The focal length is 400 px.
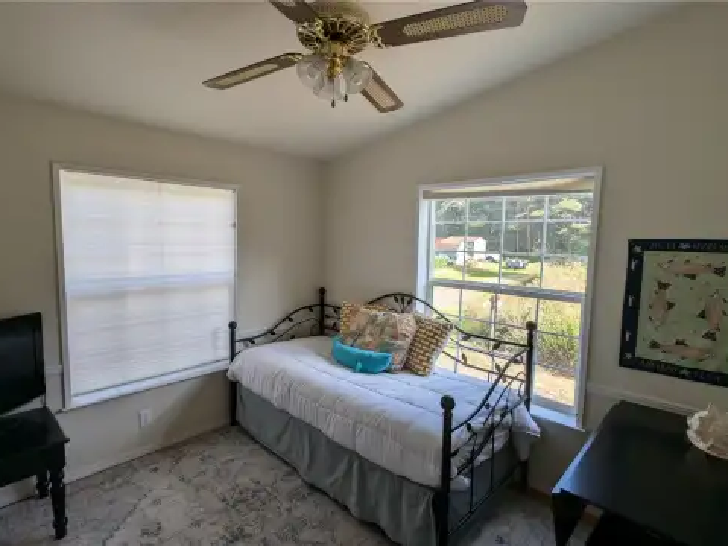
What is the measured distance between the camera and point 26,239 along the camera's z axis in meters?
2.09

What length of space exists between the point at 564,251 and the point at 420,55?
1.36 meters

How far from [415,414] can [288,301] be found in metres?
1.78

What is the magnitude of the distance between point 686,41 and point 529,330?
62.4 inches

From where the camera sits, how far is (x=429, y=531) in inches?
70.9

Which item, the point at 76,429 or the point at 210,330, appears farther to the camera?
the point at 210,330

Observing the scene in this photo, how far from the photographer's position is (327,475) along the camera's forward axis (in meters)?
2.30

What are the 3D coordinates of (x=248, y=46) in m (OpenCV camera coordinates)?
(-0.53, -1.04, 1.83)

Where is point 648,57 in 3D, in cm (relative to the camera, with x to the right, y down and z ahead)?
(137, -105, 201)

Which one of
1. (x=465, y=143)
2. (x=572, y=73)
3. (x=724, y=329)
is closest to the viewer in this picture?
(x=724, y=329)

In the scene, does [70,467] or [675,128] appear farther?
[70,467]

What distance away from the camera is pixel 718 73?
1847 millimetres

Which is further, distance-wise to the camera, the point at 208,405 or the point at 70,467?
the point at 208,405

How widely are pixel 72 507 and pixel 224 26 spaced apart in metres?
2.55

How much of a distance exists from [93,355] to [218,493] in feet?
3.67

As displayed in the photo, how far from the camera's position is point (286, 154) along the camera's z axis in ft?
10.8

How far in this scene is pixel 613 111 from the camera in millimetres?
2114

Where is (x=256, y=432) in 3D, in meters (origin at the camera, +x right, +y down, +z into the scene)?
(-0.78, 1.14, 2.85)

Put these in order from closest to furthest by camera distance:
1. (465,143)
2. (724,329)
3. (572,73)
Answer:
1. (724,329)
2. (572,73)
3. (465,143)

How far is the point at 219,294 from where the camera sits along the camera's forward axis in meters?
3.00

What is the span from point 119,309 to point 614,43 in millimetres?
3167

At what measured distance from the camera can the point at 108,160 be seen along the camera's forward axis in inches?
92.6

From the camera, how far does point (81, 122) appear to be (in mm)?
2237
